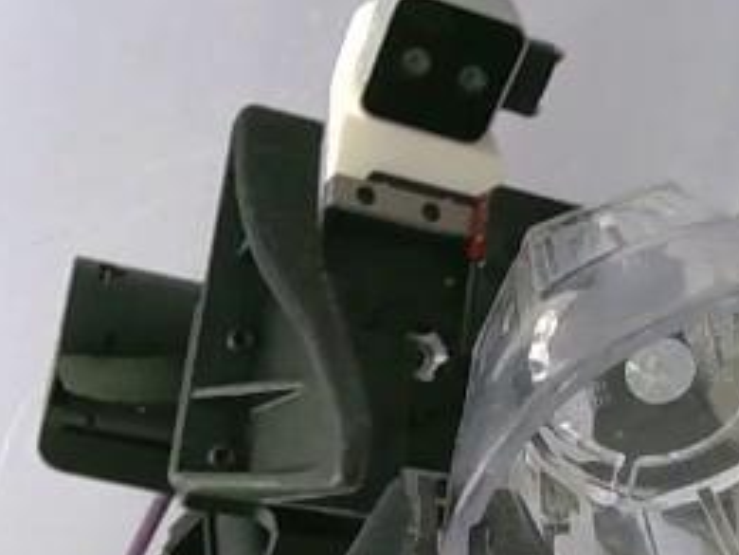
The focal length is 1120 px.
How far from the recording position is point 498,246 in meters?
0.317

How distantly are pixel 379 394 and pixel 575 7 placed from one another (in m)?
0.528

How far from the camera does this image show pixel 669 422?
7.64 inches

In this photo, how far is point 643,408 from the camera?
7.63 inches

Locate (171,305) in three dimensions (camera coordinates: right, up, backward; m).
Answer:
(-0.062, -0.010, -0.360)

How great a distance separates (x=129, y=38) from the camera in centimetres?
71.7

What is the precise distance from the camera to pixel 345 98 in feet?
1.103

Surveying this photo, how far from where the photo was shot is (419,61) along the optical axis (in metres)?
0.324

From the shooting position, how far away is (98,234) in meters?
0.742

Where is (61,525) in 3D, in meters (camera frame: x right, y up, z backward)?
(-0.214, -0.173, -0.787)

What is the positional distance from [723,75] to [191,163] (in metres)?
0.379

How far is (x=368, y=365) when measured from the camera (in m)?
0.306

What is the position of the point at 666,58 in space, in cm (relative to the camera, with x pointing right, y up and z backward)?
(21.0, 15.4, -78.7)

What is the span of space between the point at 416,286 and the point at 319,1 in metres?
0.451

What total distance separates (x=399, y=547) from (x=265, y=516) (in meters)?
0.270

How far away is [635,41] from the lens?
780 mm

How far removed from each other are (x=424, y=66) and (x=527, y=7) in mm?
458

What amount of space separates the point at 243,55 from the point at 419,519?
63.6 cm
